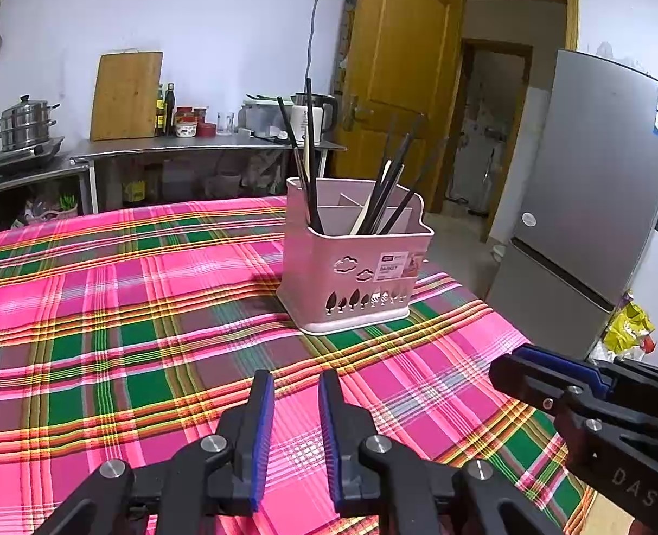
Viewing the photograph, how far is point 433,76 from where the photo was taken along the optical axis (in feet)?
5.62

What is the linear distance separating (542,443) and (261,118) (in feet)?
5.29

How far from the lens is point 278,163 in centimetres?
171.8

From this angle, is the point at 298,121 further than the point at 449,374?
Yes

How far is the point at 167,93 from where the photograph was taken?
1315 mm

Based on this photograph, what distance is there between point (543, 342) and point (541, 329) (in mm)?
47

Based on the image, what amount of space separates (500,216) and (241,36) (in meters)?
2.64

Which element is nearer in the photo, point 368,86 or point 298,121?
point 298,121

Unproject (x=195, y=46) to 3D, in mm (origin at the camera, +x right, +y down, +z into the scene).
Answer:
(-631, -1122, 1301)

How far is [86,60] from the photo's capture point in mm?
1029

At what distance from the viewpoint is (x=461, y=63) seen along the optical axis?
2819mm

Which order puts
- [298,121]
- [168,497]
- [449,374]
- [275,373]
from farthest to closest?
[298,121] > [449,374] > [275,373] > [168,497]

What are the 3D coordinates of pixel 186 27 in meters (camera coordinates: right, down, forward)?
(-0.659, -1.210, 1.225)

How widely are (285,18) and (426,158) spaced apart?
122.2 centimetres

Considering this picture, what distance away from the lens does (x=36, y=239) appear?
417 millimetres

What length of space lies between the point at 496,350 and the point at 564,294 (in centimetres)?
83.3

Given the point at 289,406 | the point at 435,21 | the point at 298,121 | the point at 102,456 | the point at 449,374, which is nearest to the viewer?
the point at 102,456

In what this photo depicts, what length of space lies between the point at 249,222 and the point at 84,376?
41.0cm

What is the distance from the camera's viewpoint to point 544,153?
95.3cm

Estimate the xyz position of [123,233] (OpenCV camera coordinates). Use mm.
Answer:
(-341, -63, 481)

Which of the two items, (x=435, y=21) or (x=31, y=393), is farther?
(x=435, y=21)

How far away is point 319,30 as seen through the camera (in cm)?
157.5

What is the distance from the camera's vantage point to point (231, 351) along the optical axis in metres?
0.30
